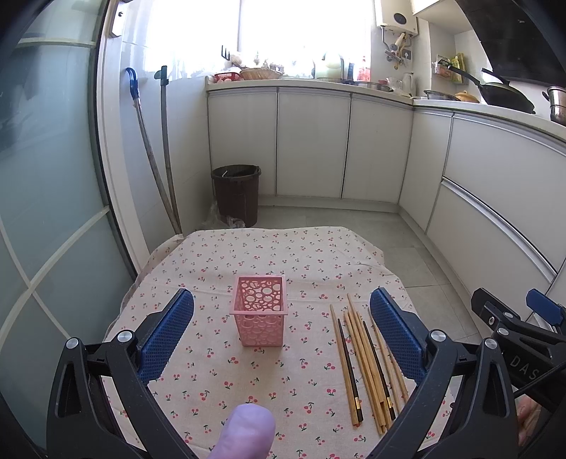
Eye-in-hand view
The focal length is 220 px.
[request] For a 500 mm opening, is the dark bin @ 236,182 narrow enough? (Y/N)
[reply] Y
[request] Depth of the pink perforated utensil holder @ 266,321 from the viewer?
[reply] 278 mm, roughly.
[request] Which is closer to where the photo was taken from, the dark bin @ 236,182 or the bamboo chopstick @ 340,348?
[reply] It's the bamboo chopstick.
